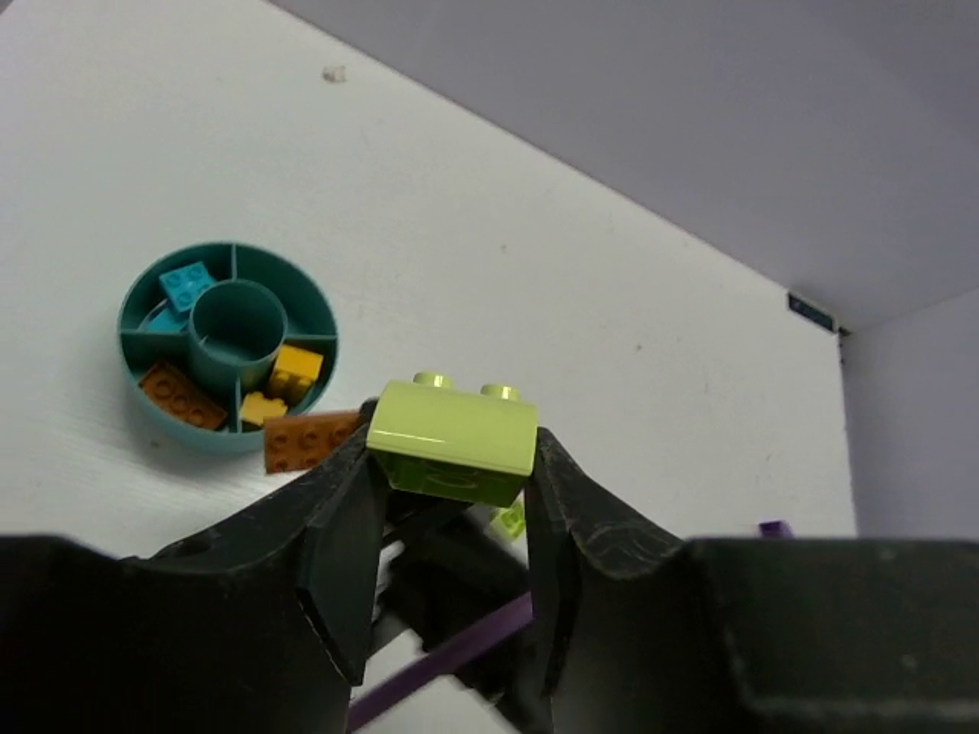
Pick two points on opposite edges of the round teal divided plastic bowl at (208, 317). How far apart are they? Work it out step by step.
Actual span ≈ 15.3 cm
Edges: (141, 408), (307, 275)
Apparent span = √((307 - 141)² + (408 - 275)²) = 213 px
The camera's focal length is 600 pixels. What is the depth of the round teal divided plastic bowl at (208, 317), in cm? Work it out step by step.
Depth = focal length × actual span / apparent span = 600 × 15.3 / 213 = 43.1 cm
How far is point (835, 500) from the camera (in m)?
0.812
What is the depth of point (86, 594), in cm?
4.0
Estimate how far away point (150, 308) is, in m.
0.443
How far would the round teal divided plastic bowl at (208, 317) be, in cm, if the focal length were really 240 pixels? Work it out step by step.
Depth = focal length × actual span / apparent span = 240 × 15.3 / 213 = 17.2 cm
